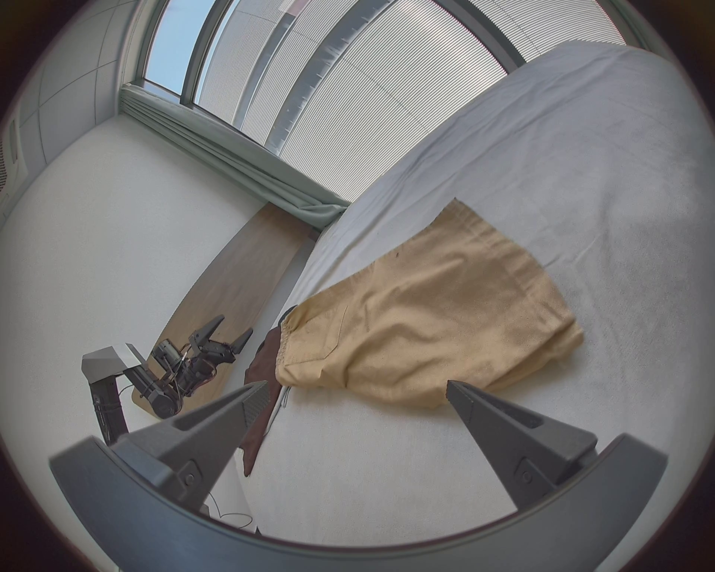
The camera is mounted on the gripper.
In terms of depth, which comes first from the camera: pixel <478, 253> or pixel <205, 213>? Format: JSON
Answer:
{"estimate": "pixel <478, 253>"}
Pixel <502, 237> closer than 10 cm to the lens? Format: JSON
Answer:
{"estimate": false}
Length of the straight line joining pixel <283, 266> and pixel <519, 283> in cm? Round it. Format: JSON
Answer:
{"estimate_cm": 121}
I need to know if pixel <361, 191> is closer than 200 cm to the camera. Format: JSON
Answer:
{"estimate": true}
